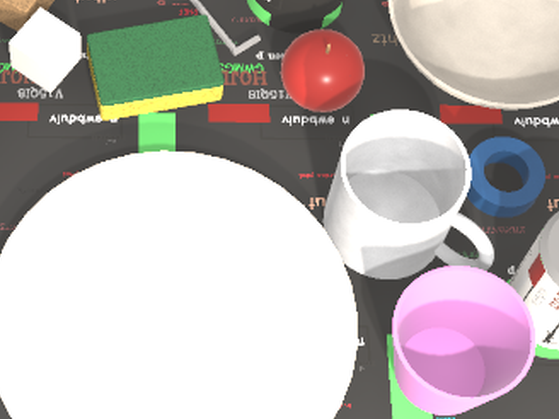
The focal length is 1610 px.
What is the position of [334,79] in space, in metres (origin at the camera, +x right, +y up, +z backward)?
(0.039, 0.092, -1.147)

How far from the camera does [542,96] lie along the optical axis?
118.5cm

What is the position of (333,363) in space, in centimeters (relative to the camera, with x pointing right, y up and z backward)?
(3.5, -10.4, -110.4)

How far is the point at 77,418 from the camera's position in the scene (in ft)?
3.52

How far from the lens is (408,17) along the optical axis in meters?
1.21

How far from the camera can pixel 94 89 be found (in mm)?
1179

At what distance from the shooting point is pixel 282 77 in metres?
1.17

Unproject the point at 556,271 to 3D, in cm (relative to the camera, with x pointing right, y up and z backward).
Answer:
(17.0, -3.8, -102.7)

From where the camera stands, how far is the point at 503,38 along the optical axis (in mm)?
1227

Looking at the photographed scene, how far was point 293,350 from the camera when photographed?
111.0 centimetres

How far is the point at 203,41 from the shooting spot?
46.19 inches

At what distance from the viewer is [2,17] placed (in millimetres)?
1188
